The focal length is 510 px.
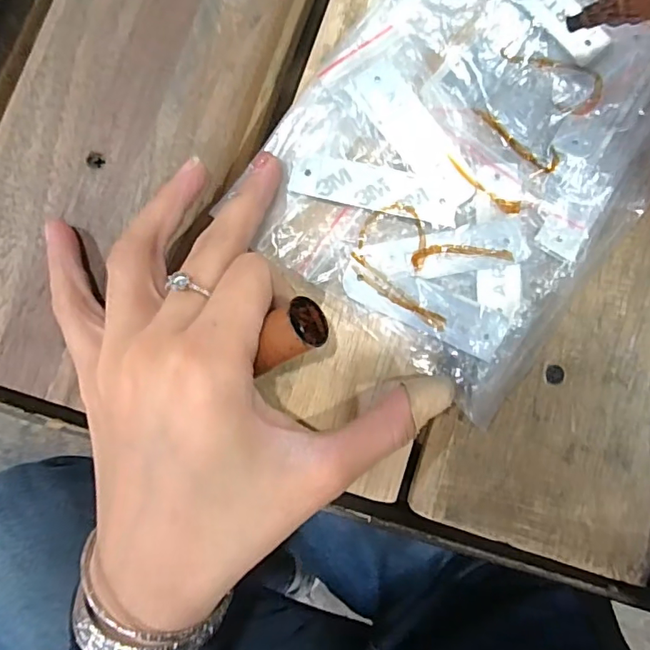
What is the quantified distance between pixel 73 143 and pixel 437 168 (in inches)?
5.63

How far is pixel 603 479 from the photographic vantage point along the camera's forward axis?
0.19 m

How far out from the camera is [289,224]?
198mm

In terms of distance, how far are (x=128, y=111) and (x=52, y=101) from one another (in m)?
0.03

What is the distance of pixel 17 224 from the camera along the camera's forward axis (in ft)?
0.68

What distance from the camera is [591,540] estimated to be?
19.1 cm

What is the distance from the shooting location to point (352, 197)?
193 millimetres

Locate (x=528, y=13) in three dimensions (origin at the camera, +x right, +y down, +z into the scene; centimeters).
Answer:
(8.2, -12.6, 18.8)

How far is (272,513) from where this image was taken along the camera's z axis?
169 millimetres

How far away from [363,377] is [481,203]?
0.267 ft

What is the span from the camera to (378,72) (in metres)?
0.19

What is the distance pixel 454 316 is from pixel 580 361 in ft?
0.18

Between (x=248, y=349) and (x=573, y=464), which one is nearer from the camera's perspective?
(x=248, y=349)

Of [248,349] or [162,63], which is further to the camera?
[162,63]

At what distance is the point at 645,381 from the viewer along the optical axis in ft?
0.62

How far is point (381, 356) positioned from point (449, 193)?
6.8 centimetres

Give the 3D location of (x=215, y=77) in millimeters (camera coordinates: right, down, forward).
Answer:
(-43, -100, 203)

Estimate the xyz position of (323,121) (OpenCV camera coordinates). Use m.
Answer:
(0.000, -0.081, 0.195)

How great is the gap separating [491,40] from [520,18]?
0.57 inches

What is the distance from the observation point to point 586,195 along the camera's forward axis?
0.19 meters
